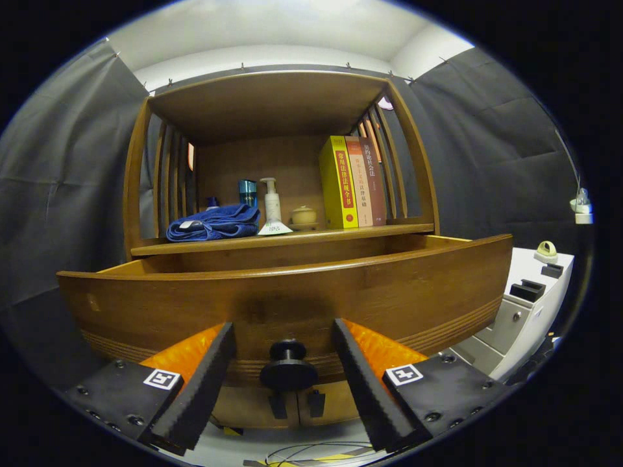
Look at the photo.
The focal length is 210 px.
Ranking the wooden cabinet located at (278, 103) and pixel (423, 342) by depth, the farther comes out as the wooden cabinet located at (278, 103).
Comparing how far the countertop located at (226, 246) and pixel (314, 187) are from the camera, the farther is pixel (314, 187).
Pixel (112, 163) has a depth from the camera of 62.0 centimeters.
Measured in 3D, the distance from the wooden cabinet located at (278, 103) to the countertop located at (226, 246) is 41.5 centimeters.
